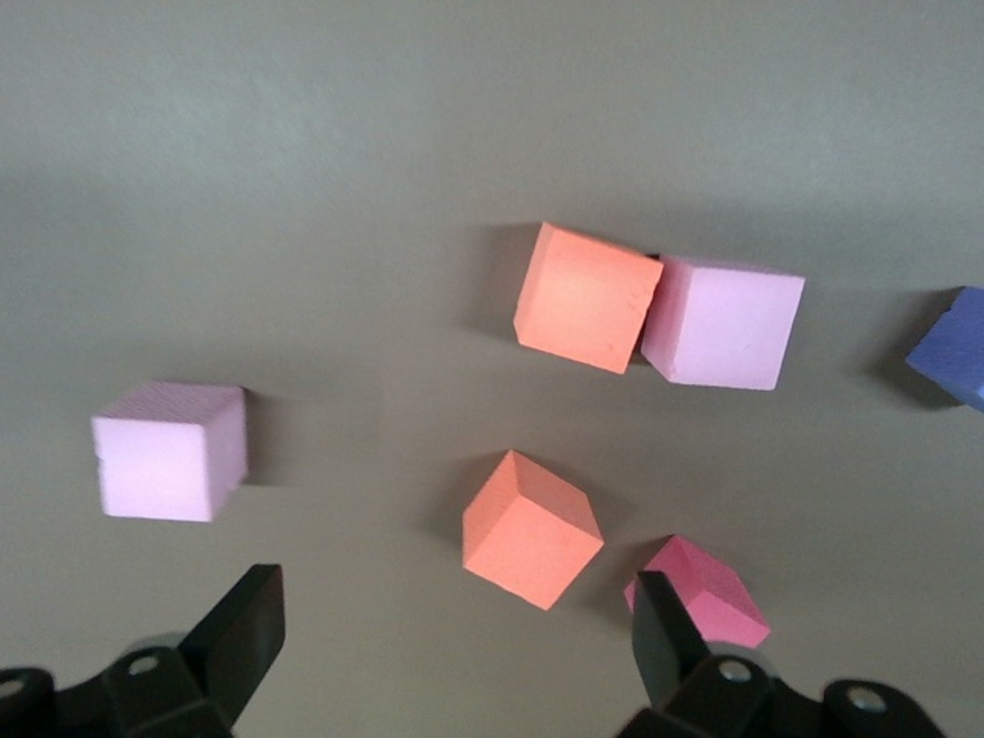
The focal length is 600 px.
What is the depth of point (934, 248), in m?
0.365
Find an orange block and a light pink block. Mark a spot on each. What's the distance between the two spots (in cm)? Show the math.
Orange block: at (531, 529), depth ≈ 35.1 cm
Light pink block: at (169, 438), depth ≈ 32.5 cm
Gap across the image ≈ 20.7 cm
Depth gap = 35.1 - 32.5 = 2.6 cm
Total distance = √(gap across the image² + depth gap²) = √(20.7² + 2.6²) = 20.9 cm
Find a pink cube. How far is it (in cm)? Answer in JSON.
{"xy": [715, 598], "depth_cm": 37.2}
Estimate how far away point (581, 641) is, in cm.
45.4
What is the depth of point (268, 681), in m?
0.457
